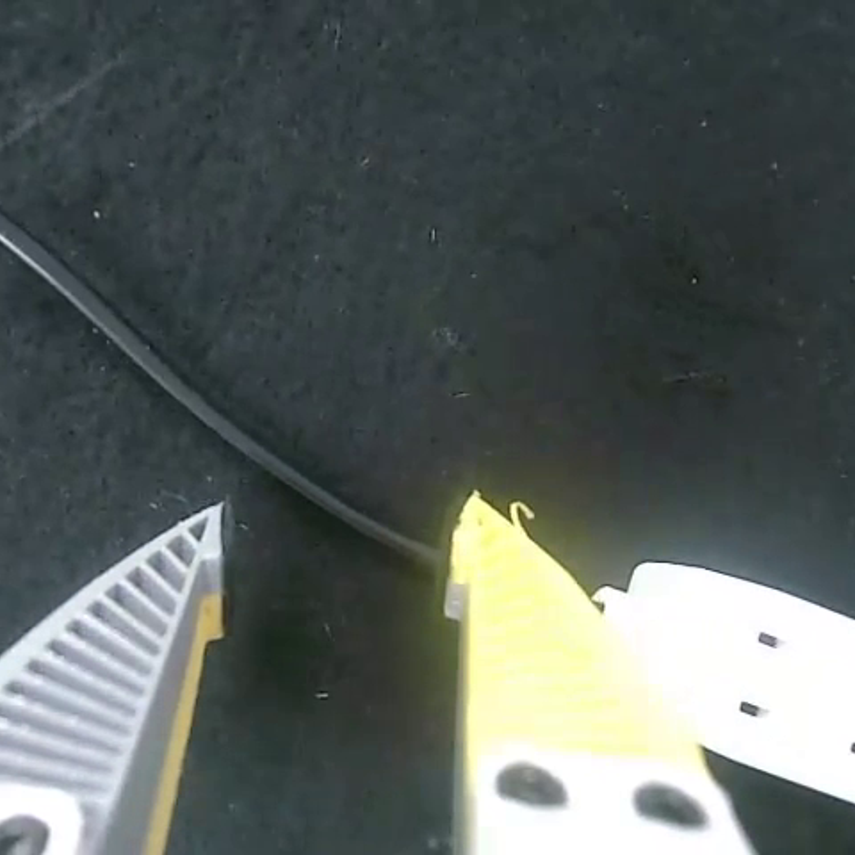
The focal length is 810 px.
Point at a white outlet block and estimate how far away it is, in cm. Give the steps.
Position in the image: (763, 688)
Opposite edges: (724, 756), (782, 592)
Span in the image = √((782 − 724)² + (756 − 592)²) = 174 px
Real span ≈ 2.9 cm
Distance from the camera = focal length × real span / span in the image = 810 × 2.9 / 174 = 13.5 cm
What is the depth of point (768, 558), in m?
0.154
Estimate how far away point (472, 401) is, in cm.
15.1
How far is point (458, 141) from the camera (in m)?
0.155
